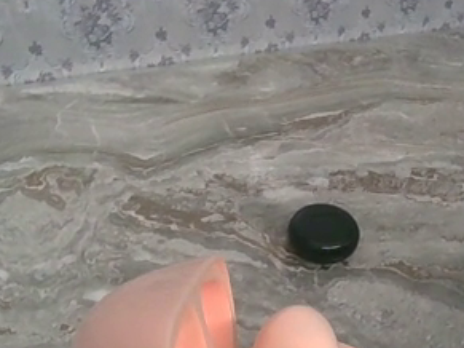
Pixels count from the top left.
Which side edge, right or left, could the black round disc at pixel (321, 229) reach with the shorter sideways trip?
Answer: Right.
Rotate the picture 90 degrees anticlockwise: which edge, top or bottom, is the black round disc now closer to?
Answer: Top.
